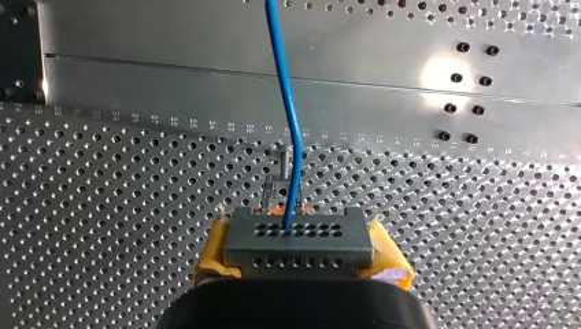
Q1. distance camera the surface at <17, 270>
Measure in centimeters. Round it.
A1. About 49 cm from the camera.

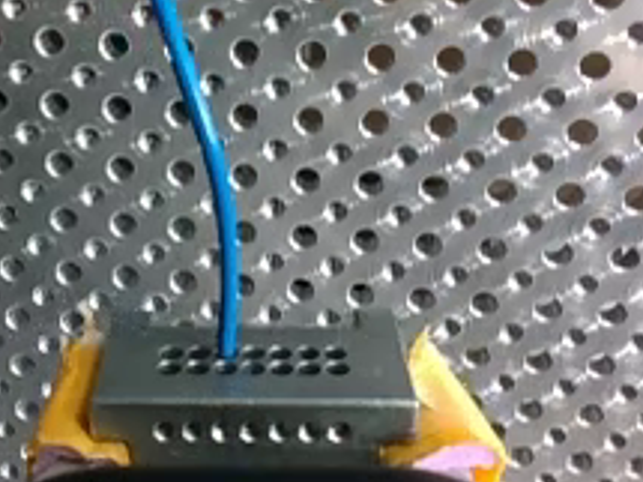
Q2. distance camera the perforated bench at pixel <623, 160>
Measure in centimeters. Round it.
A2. About 28 cm from the camera.

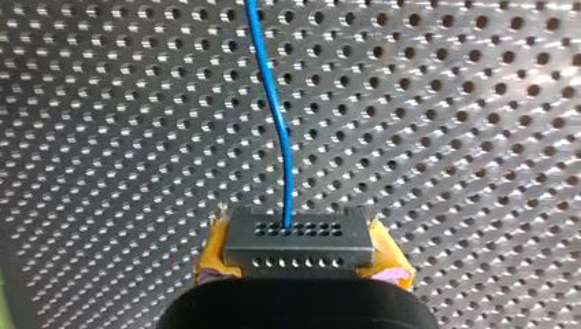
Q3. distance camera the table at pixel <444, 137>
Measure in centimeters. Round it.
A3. About 29 cm from the camera.

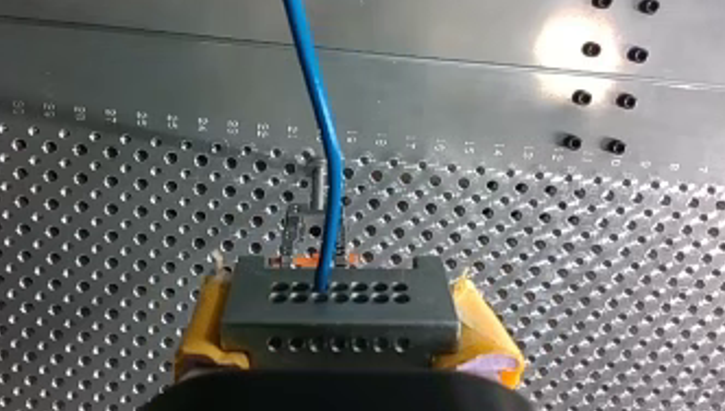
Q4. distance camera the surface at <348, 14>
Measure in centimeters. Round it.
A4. About 42 cm from the camera.

